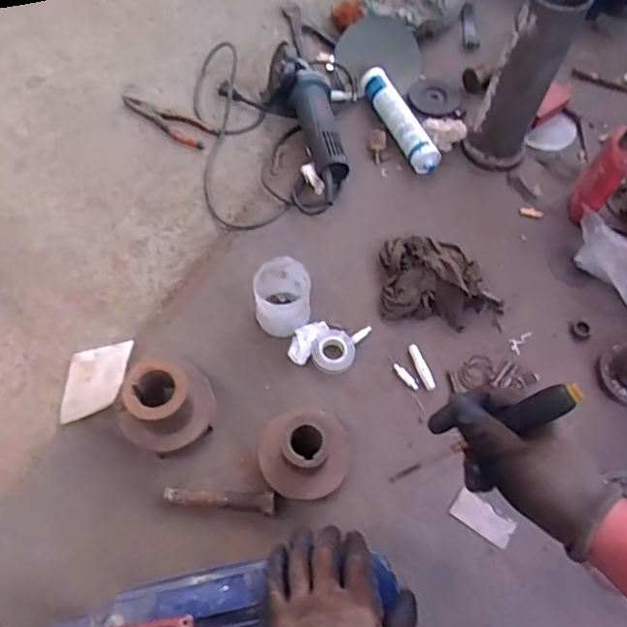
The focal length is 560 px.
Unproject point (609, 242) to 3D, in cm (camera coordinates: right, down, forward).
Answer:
(46.6, -11.1, 89.2)

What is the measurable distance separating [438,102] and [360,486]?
2.565 feet

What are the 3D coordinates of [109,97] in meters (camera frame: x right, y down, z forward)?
(-0.397, -0.419, 1.106)

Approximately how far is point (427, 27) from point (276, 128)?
42.2cm

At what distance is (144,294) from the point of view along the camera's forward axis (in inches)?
34.96

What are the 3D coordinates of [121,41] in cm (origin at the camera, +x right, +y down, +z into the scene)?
(-39.9, -56.3, 118.0)

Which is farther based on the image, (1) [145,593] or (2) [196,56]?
(2) [196,56]

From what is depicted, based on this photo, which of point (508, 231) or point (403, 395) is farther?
point (508, 231)

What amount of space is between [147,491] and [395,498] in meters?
0.321

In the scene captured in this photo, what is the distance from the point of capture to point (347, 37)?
1.158m

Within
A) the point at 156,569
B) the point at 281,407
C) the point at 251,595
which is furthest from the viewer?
the point at 281,407

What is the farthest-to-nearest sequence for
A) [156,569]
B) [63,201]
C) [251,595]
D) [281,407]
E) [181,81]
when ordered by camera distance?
1. [181,81]
2. [63,201]
3. [281,407]
4. [156,569]
5. [251,595]

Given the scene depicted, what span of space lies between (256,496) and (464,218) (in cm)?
58.1

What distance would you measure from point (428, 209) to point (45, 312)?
25.38 inches

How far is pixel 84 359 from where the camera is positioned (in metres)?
0.817

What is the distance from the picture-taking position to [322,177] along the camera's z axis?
3.145 ft

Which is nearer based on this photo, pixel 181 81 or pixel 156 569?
pixel 156 569

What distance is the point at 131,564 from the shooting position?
0.687 meters

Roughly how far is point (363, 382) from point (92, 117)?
0.729m

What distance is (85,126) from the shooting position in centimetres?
105.6

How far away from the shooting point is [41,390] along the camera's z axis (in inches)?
31.67

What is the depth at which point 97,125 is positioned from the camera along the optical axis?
1060 mm

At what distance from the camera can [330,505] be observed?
28.67 inches
